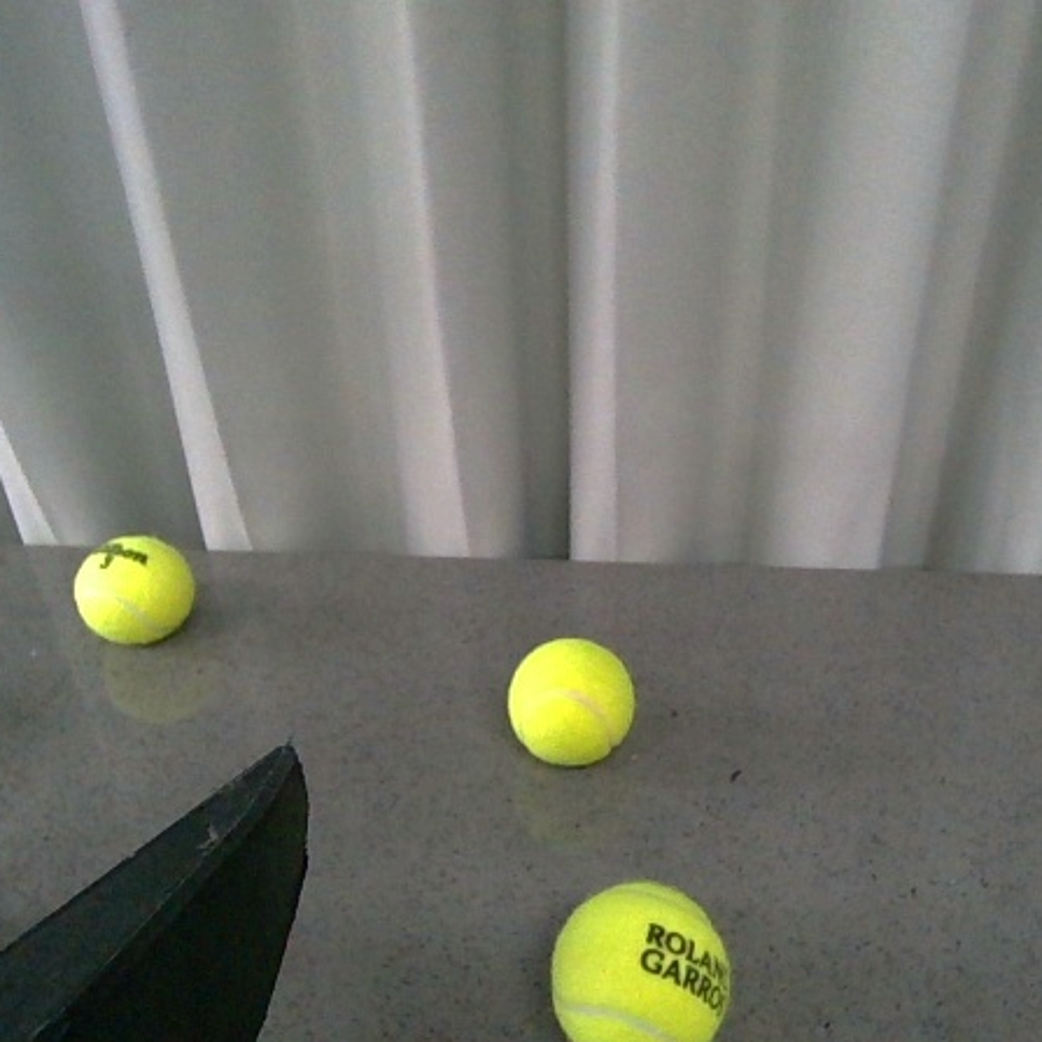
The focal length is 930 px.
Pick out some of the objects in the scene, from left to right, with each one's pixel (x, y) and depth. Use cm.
- yellow tennis ball: [138, 590], 56.6 cm
- yellow tennis ball: [569, 700], 47.1 cm

